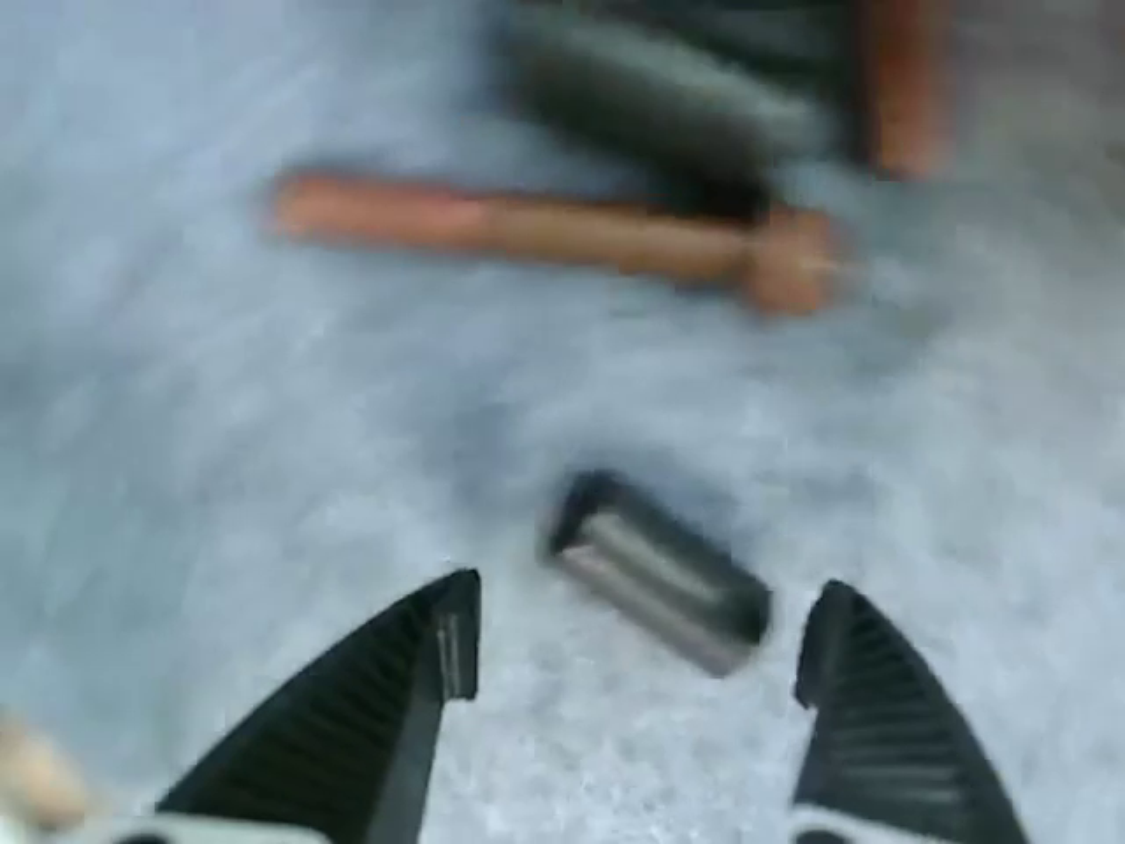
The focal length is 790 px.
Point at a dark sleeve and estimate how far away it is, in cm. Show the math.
Position in the image: (658, 570)
Opposite edges: (561, 502), (759, 642)
Size in the image = sqrt((759 - 561)**2 + (642 - 502)**2) = 242 px
True size ~ 3.9 cm
Distance from the camera = focal length * true size / size in the image = 790 * 3.9 / 242 = 12.7 cm
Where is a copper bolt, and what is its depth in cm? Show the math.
Position in the image: (547, 229)
Opposite edges: (278, 180), (839, 269)
Size in the image = sqrt((839 - 278)**2 + (269 - 180)**2) = 568 px
True size ~ 7.8 cm
Distance from the camera = focal length * true size / size in the image = 790 * 7.8 / 568 = 10.8 cm
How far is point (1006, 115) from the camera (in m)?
0.10
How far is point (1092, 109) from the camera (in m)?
0.10
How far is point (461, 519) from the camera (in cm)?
13.5
